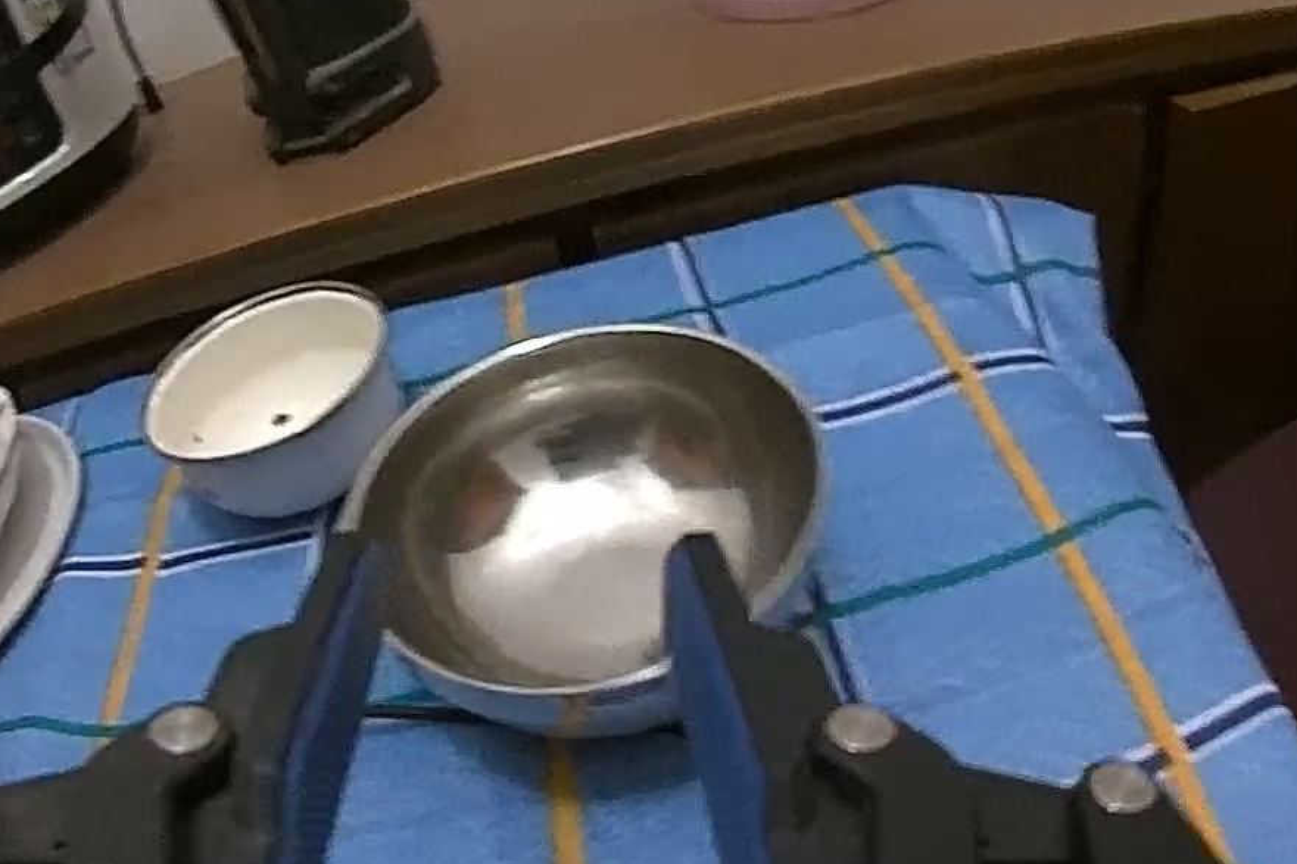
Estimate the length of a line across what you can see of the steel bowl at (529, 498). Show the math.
Actual span ≈ 12.4 cm
Edges: (413, 663), (780, 377)
Apparent span = √((780 - 413)² + (663 - 377)²) = 465 px
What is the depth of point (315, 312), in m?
0.376
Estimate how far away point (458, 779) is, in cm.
22.8
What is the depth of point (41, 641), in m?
0.305
